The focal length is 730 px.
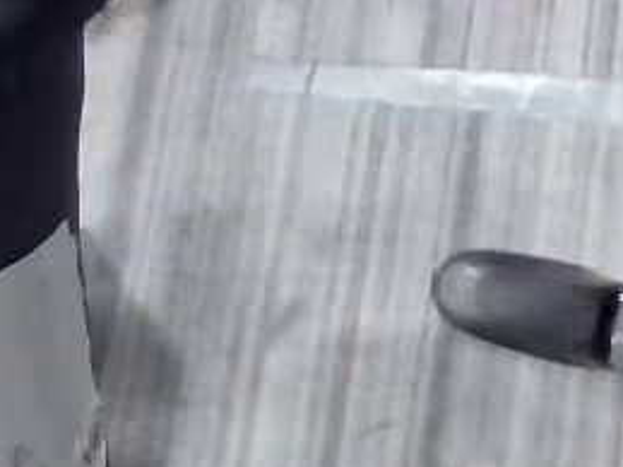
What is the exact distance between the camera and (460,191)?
593 millimetres

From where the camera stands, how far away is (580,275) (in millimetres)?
564

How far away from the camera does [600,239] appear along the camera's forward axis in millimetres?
576

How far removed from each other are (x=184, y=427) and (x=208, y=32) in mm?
344

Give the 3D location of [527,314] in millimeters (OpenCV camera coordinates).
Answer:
(147, 53, 566)

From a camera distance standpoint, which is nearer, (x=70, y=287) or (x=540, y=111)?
(x=70, y=287)

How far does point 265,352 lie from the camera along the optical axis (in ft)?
2.021

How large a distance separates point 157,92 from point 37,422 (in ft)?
2.022

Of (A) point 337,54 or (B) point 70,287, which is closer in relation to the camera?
(B) point 70,287

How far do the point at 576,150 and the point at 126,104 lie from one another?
374 mm

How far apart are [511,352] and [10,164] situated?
56.3 cm

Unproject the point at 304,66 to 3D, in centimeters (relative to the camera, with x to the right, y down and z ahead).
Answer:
(-0.6, -14.3, 62.1)

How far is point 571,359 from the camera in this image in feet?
1.851

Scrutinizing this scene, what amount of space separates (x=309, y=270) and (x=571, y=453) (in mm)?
216

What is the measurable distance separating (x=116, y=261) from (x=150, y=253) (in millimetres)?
35

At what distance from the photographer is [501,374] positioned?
22.96 inches

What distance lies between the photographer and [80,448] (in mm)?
72

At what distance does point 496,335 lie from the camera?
1.896 feet

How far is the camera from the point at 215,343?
2.055 ft

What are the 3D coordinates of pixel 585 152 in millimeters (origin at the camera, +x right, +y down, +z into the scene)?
(195, -62, 578)
